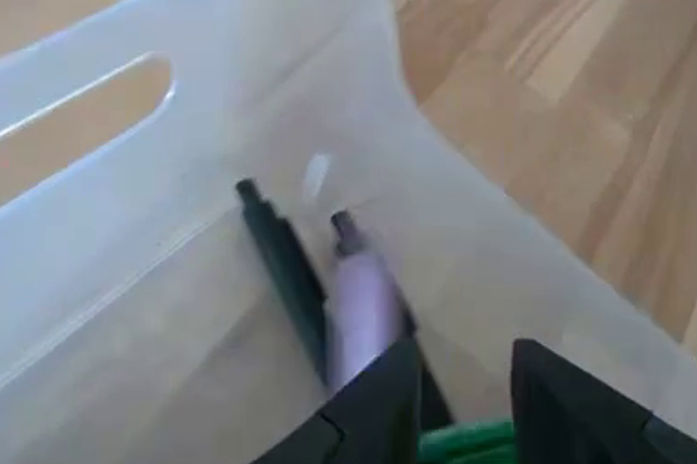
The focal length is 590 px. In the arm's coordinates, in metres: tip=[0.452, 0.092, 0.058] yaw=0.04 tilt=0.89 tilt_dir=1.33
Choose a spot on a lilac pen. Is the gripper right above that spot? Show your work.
Lilac pen: pixel (364, 339)
Spot straight below the gripper: (379, 447)
Gap right in the picture ≈ -0.009 m
Gap up in the picture ≈ 0.026 m
Picture right, in the arm's axes = (cos(yaw), sin(yaw)) = (cos(0.04), sin(0.04)) = (0.999, 0.040)
Picture up, in the arm's axes = (-sin(yaw), cos(yaw)) = (-0.040, 0.999)
Move = gap right * picture right + gap up * picture up = -0.009 * (0.999, 0.040) + 0.026 * (-0.040, 0.999) = (-0.010, 0.026) m
Target = tip + move = (0.452, 0.092) + (-0.010, 0.026) = (0.442, 0.118) m
Distance to move = sqrt((-0.010)^2 + 0.026^2) = 0.028 m
Lined up (within 0.02 m)? 0.028 >= 0.02, so no
